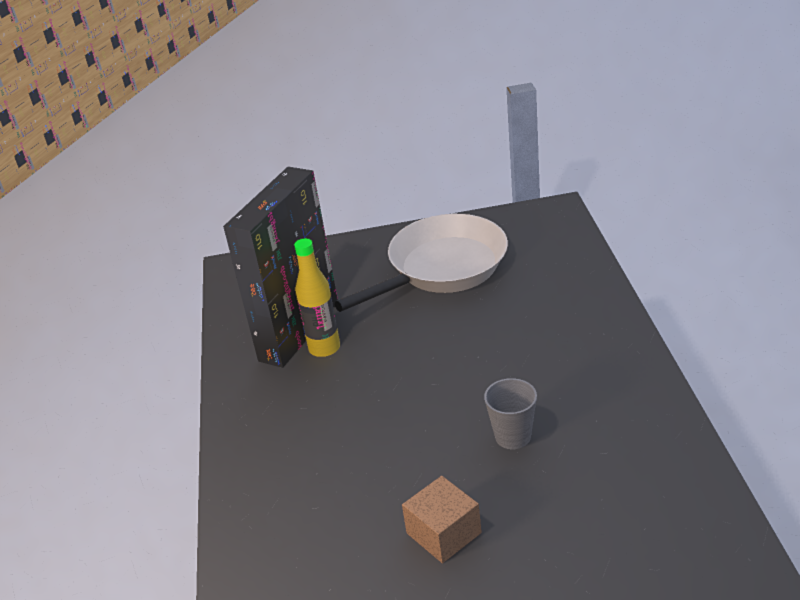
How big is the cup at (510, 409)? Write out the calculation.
Real span ≈ 11.1 cm
Endpoints: (510, 378), (510, 448)
Span in the image = 448 - 378 = 70 px
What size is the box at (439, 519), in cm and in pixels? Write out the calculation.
Real span ≈ 10.3 cm
Endpoints: (414, 539), (469, 497)
Span in the image = √((469 - 414)² + (539 - 497)²) = 69 px
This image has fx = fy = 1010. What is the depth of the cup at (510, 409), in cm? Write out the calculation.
Distance from the camera = focal length · real span / span in the image = 1010 · 11.1 / 70 = 160.2 cm
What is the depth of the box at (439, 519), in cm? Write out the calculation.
Distance from the camera = focal length · real span / span in the image = 1010 · 10.3 / 69 = 150.8 cm
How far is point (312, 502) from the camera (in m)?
1.57
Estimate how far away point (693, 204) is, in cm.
335.8
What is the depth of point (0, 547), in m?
2.49
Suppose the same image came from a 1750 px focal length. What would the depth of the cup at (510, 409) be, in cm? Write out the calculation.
Distance from the camera = focal length · real span / span in the image = 1750 · 11.1 / 70 = 277.5 cm
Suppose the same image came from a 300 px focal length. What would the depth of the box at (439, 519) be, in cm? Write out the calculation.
Distance from the camera = focal length · real span / span in the image = 300 · 10.3 / 69 = 44.8 cm
